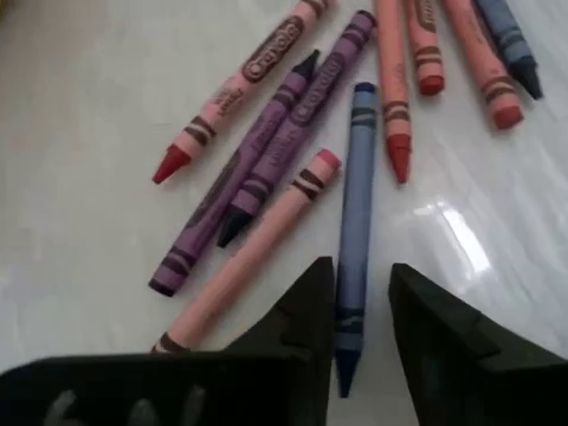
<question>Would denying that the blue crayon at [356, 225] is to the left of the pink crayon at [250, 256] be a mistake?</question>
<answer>No.</answer>
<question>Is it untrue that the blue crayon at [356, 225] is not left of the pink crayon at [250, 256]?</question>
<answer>No.</answer>
